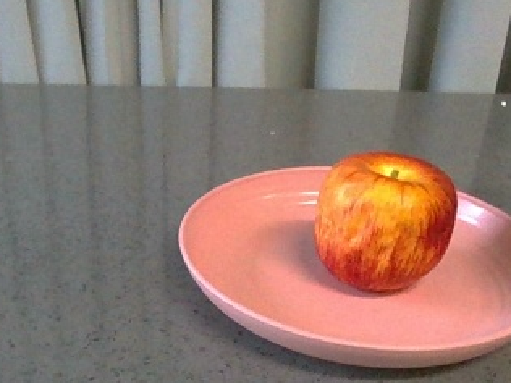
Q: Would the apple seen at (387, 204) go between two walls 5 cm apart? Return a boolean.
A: False
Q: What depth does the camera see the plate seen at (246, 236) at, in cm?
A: Around 38.2 cm
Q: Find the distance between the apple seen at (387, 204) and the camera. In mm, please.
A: Around 299 mm
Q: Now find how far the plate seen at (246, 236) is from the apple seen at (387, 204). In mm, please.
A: Around 103 mm
